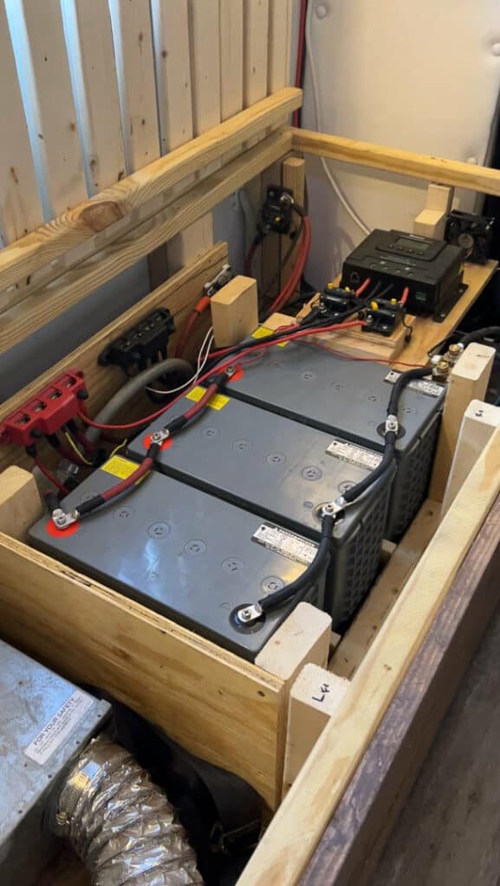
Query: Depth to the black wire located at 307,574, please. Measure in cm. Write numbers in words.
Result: one hundred sixty-six centimetres
